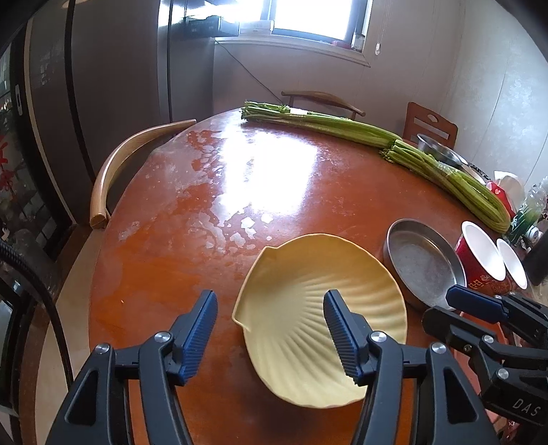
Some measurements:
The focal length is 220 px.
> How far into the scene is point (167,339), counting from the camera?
7.0 centimeters
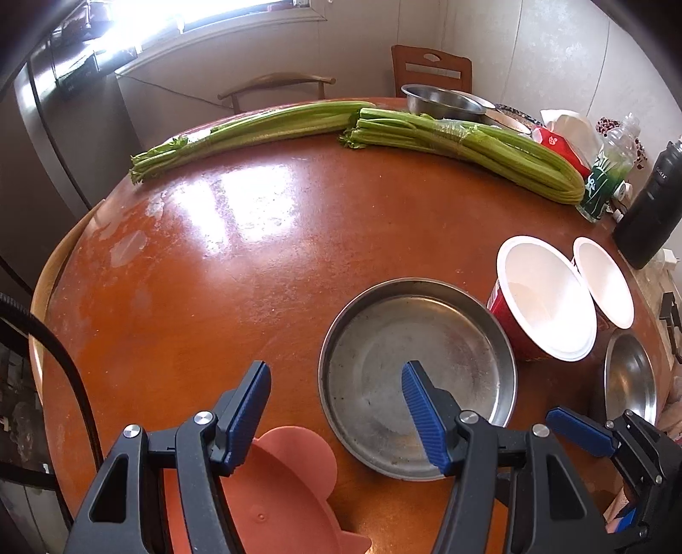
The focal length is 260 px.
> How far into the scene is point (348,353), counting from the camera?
17.7 centimeters
